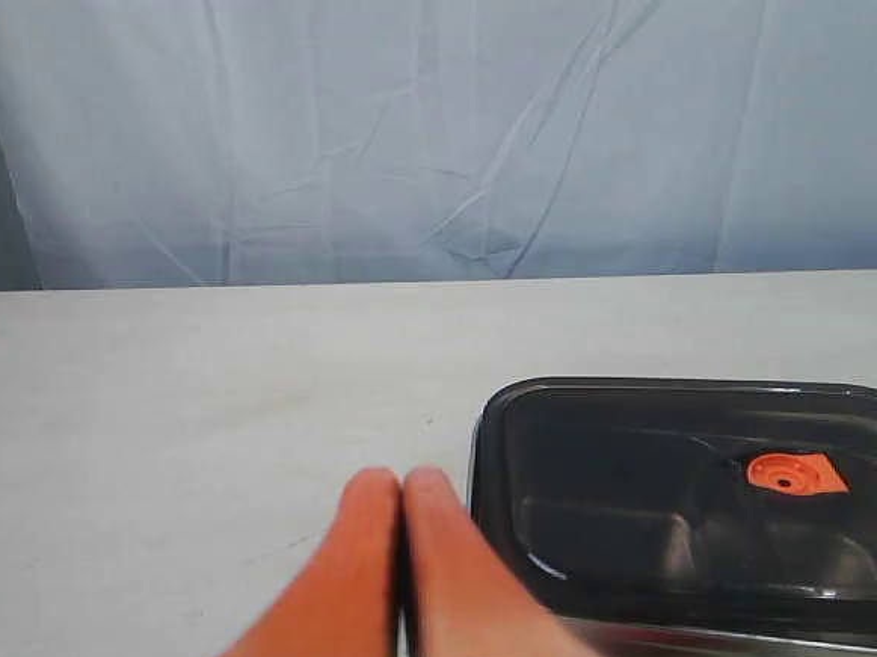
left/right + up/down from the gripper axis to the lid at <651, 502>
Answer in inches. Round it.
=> Right 4 inches and down 4 inches
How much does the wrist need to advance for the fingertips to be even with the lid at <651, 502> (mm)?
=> About 174 millimetres
